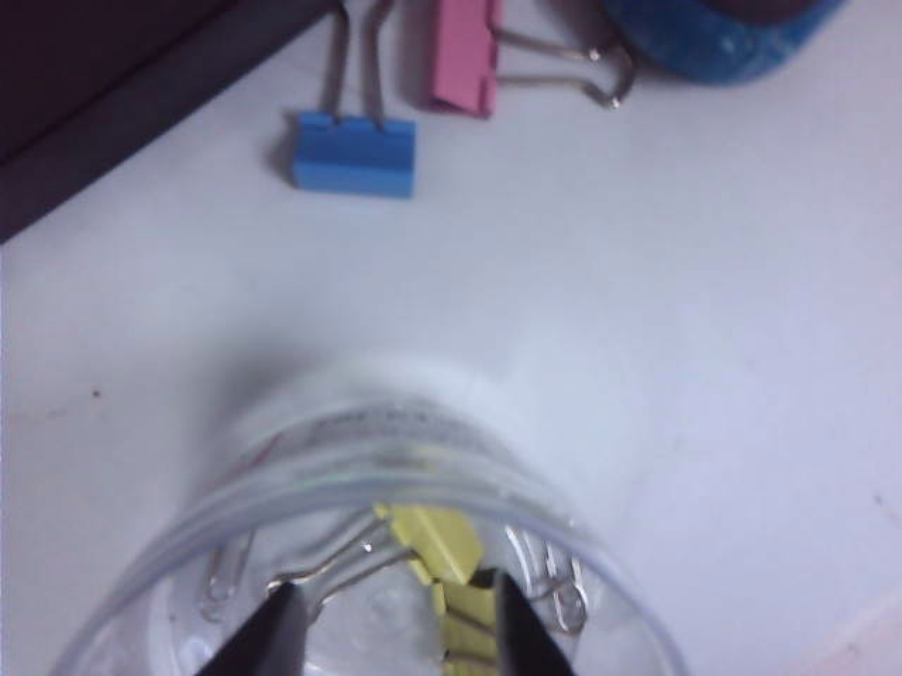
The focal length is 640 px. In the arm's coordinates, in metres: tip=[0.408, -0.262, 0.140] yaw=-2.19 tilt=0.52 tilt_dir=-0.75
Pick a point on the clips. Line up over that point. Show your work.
Clips: at (440, 542)
Where the gripper would land: (404, 507)
Gap right in the picture ≈ 0.009 m
Gap up in the picture ≈ -0.007 m
Picture right, in the arm's axes = (cos(yaw), sin(yaw)) = (cos(-2.19), sin(-2.19)) = (-0.580, -0.814)
Picture up, in the arm's axes = (-sin(yaw), cos(yaw)) = (0.814, -0.580)
Move = gap right · picture right + gap up · picture up = 0.009 · (-0.580, -0.814) + (-0.007) · (0.814, -0.580) = (-0.011, -0.003) m
Target = tip + move = (0.408, -0.262) + (-0.011, -0.003) = (0.397, -0.265) m
Length of the move = √((-0.011)² + (-0.003)²) = 0.011 m
Already lined up (within 0.02 m)? 0.011 < 0.02, so yes
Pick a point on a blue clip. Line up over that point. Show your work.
Blue clip: at (355, 154)
Where the gripper would land: (404, 507)
Gap right in the picture ≈ -0.013 m
Gap up in the picture ≈ 0.078 m
Picture right, in the arm's axes = (cos(yaw), sin(yaw)) = (cos(-2.19), sin(-2.19)) = (-0.580, -0.814)
Picture up, in the arm's axes = (-sin(yaw), cos(yaw)) = (0.814, -0.580)
Move = gap right · picture right + gap up · picture up = -0.013 · (-0.580, -0.814) + 0.078 · (0.814, -0.580) = (0.071, -0.035) m
Target = tip + move = (0.408, -0.262) + (0.071, -0.035) = (0.479, -0.297) m
Length of the move = √(0.071² + (-0.035)²) = 0.079 m
Already lined up (within 0.02 m)? 0.079 ≥ 0.02, so no
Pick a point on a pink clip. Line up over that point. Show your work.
Pink clip: at (467, 57)
Where the gripper would land: (404, 507)
Gap right in the picture ≈ 0.011 m
Gap up in the picture ≈ 0.101 m
Picture right, in the arm's axes = (cos(yaw), sin(yaw)) = (cos(-2.19), sin(-2.19)) = (-0.580, -0.814)
Picture up, in the arm's axes = (-sin(yaw), cos(yaw)) = (0.814, -0.580)
Move = gap right · picture right + gap up · picture up = 0.011 · (-0.580, -0.814) + 0.101 · (0.814, -0.580) = (0.076, -0.068) m
Target = tip + move = (0.408, -0.262) + (0.076, -0.068) = (0.484, -0.330) m
Length of the move = √(0.076² + (-0.068)²) = 0.102 m
Already lined up (within 0.02 m)? 0.102 ≥ 0.02, so no
